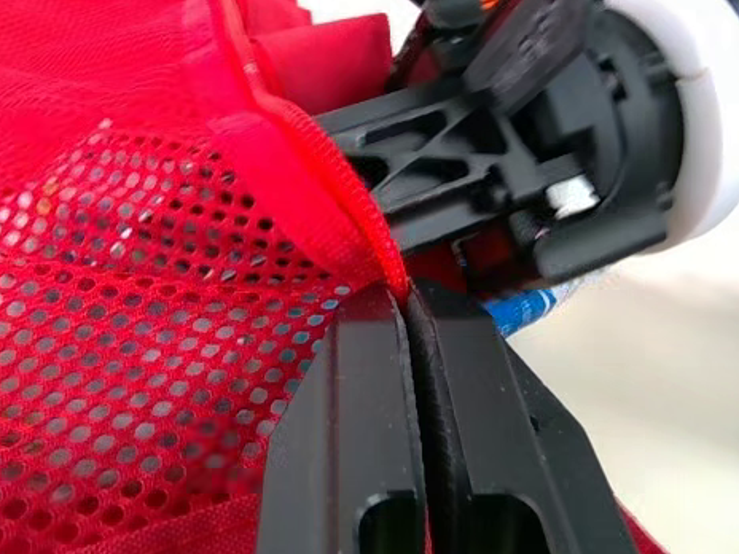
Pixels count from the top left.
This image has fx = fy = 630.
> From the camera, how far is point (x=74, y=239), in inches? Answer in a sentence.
The range from the camera to point (x=74, y=239) is 5.1 inches.
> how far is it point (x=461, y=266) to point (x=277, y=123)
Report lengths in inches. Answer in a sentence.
The distance separating point (x=461, y=266) and point (x=277, y=123) is roughly 1.9 inches.
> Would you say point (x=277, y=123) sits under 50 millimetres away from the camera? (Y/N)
N
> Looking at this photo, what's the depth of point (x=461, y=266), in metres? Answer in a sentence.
Looking through the camera, point (x=461, y=266) is about 0.127 metres away.
